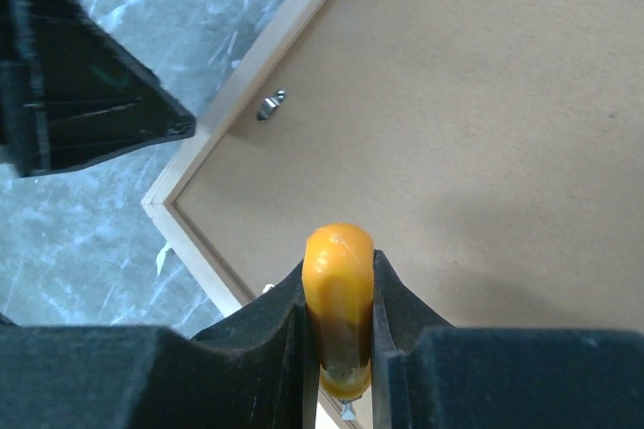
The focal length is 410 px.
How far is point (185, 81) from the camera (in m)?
0.276
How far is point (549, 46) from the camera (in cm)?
18.8
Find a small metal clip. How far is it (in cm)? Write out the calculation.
Pixel: (271, 104)
Edge pixels: (257, 119), (283, 90)
Span in the image = √((283 − 257)² + (119 − 90)²) = 39 px
Actual span ≈ 2.3 cm
Depth = focal length × actual span / span in the image = 410 × 2.3 / 39 = 24.2 cm
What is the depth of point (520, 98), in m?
0.192
